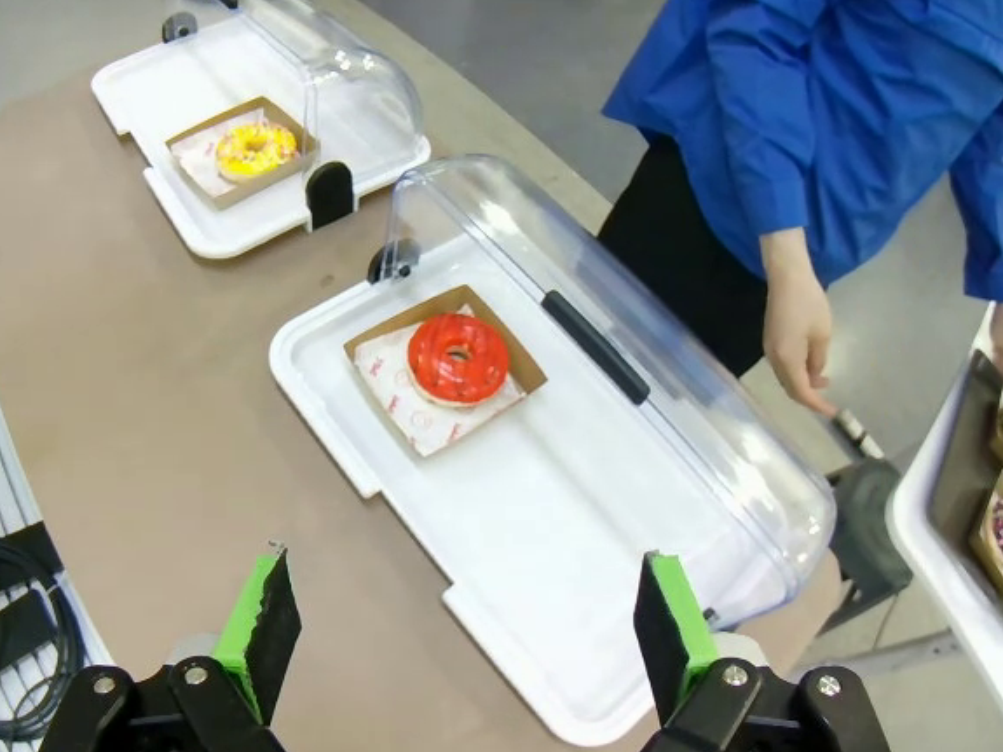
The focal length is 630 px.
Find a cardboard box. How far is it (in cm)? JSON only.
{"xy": [426, 440], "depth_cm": 55.1}
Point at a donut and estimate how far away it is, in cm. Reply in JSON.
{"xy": [457, 353], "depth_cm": 57.0}
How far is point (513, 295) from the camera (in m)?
0.638
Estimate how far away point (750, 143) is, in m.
0.510
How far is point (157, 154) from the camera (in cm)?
65.9
